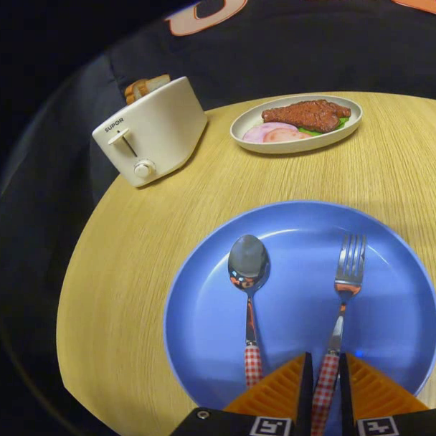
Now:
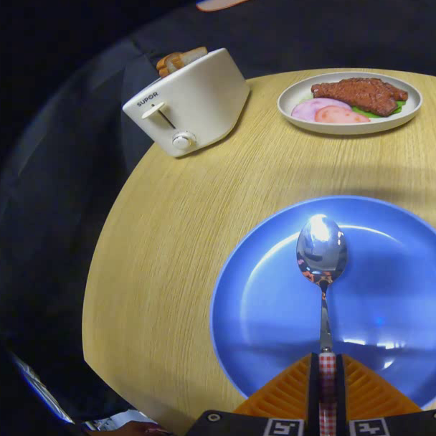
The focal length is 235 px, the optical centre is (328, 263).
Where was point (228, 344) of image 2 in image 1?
[183, 360]
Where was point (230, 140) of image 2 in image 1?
[187, 168]
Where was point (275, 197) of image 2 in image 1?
[225, 215]
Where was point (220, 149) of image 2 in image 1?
[178, 177]
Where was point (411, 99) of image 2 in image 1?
[353, 114]
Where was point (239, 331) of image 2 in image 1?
[193, 346]
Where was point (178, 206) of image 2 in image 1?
[138, 232]
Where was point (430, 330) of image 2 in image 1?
[394, 326]
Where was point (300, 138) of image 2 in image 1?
[251, 161]
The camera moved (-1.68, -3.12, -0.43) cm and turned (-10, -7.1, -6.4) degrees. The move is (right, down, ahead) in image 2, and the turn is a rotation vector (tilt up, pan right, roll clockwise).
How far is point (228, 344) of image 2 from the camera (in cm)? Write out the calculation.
Match in image 1: (183, 360)
Lens distortion: too large to triangulate
Estimated depth: about 17.2 cm
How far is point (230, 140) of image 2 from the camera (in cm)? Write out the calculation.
Match in image 1: (187, 168)
Lens distortion: too large to triangulate
Estimated depth: about 28.2 cm
